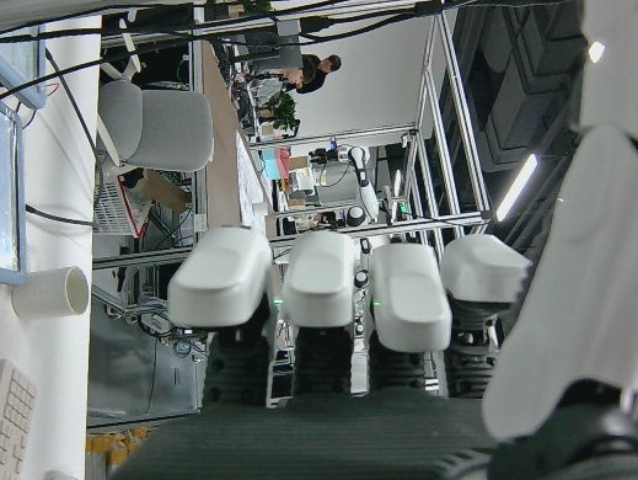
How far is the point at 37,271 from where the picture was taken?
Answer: 975 millimetres
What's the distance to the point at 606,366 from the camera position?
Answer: 125 millimetres
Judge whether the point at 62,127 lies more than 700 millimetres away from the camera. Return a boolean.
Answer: True
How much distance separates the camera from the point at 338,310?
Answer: 171 millimetres
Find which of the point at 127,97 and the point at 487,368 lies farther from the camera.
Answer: The point at 127,97
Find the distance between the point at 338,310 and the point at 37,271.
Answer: 939 millimetres
